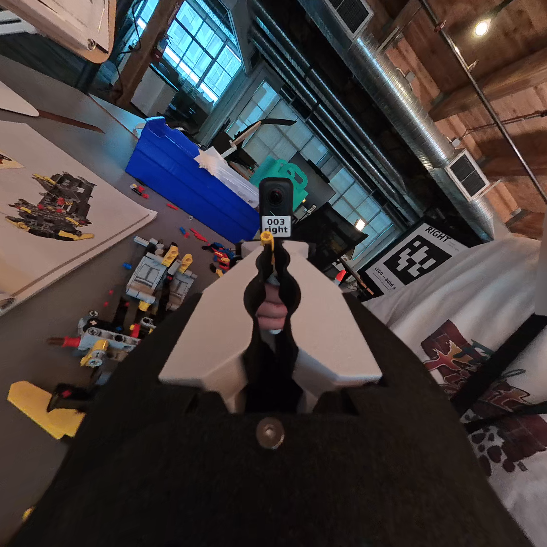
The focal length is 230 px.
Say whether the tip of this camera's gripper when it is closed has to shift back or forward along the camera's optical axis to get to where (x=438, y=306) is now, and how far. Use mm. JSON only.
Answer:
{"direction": "forward", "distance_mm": 206}

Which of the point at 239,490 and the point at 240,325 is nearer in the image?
the point at 239,490

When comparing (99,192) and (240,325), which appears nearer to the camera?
(240,325)

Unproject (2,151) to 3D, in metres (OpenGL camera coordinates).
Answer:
(-0.294, 0.133, -0.249)

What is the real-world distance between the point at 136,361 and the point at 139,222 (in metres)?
0.327

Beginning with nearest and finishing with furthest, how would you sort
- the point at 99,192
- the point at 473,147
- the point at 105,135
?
the point at 99,192
the point at 105,135
the point at 473,147

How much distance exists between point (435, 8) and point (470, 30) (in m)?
0.478

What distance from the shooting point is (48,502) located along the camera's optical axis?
0.044 meters

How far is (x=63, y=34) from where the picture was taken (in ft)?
0.930

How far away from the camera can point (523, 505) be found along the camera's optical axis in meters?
0.192

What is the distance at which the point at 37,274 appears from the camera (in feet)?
0.587

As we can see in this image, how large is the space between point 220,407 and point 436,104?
5.039 metres

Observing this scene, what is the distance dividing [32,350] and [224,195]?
0.406 metres

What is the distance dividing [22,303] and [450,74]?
15.595 feet

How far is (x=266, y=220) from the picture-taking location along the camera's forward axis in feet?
1.025

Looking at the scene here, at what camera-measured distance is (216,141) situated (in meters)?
3.841

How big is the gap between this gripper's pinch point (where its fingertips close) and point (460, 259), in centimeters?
42.2

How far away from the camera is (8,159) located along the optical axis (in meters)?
0.248

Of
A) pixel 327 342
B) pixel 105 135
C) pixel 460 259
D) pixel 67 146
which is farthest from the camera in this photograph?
pixel 105 135

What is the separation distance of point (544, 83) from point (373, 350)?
407.7cm

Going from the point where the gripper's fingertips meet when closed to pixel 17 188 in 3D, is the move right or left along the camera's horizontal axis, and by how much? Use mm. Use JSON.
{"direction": "left", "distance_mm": 254}

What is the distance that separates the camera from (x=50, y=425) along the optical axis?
120 millimetres

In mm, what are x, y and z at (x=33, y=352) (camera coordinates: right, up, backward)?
(-154, -51, -147)

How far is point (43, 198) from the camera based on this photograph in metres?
0.243

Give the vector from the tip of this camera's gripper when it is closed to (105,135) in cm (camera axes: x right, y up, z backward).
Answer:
(-36.2, 28.3, -34.3)

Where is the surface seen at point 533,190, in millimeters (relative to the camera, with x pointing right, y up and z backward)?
(3837, 1224, -3383)

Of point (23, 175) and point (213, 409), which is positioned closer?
point (213, 409)
